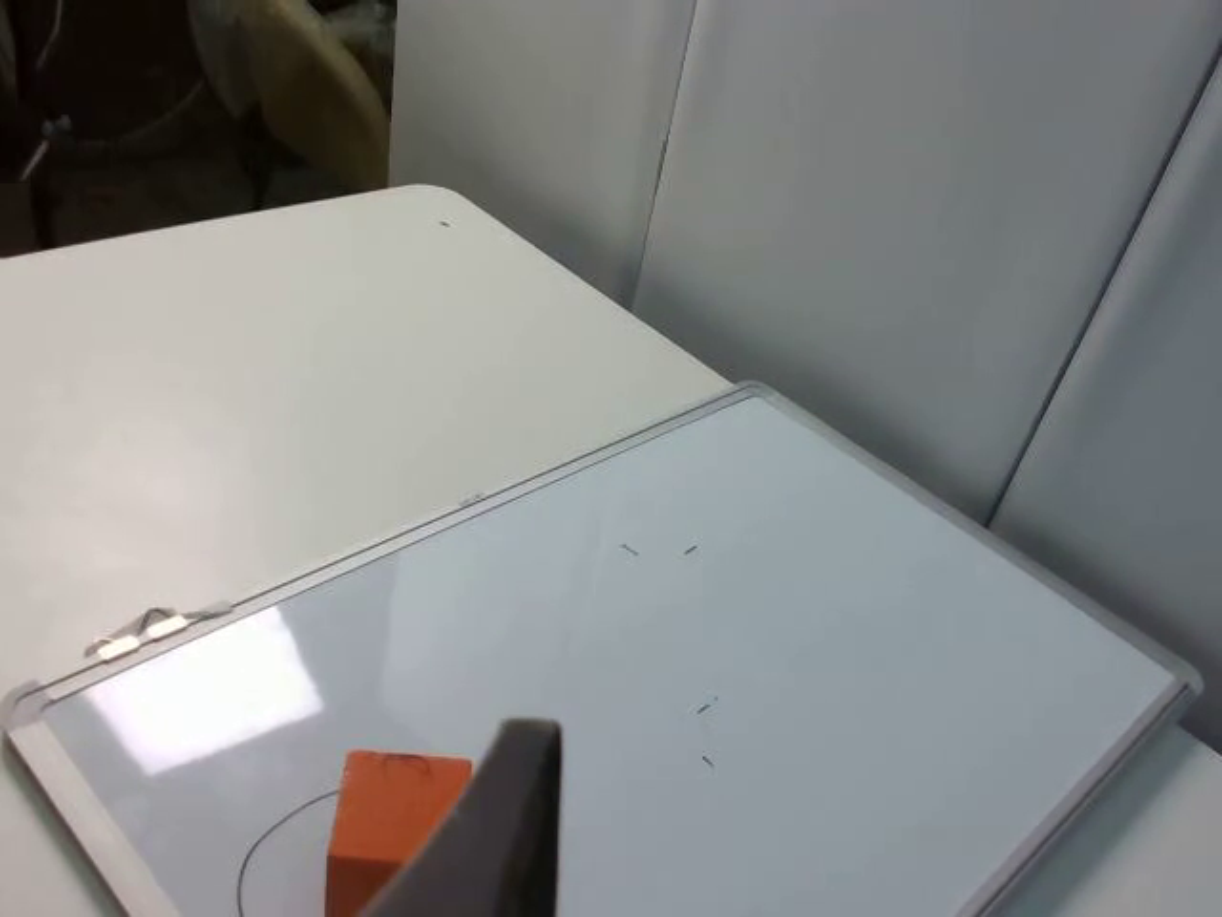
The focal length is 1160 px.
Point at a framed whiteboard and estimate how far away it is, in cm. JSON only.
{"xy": [825, 698], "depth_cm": 67.7}
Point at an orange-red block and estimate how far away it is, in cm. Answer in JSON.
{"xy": [396, 797], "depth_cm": 45.6}
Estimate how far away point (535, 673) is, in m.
0.655
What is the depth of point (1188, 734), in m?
0.722
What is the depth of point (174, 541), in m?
0.694
